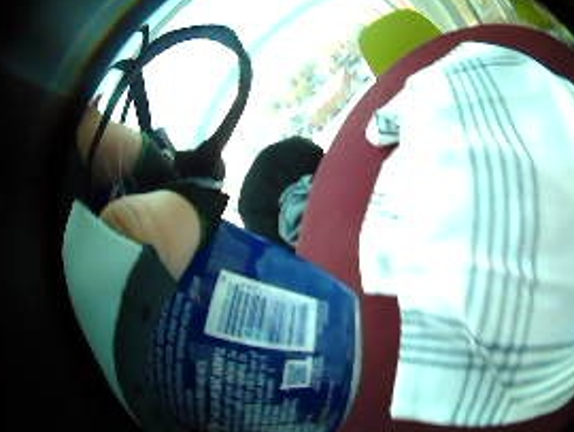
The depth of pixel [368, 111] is two hundred forty-seven millimetres.
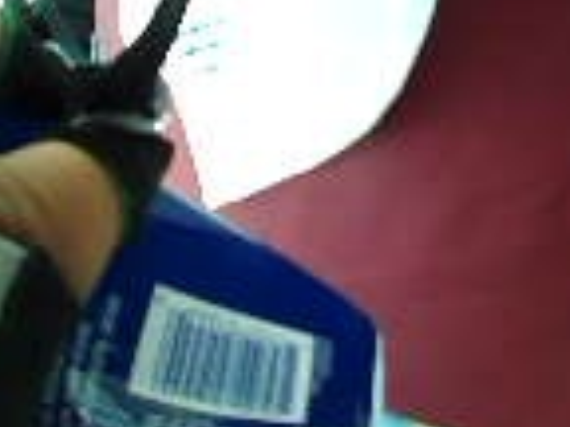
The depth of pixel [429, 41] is ninety-three millimetres.
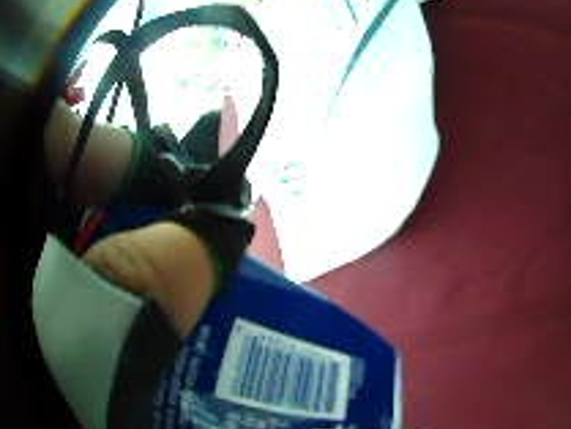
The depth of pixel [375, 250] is one hundred forty-five millimetres.
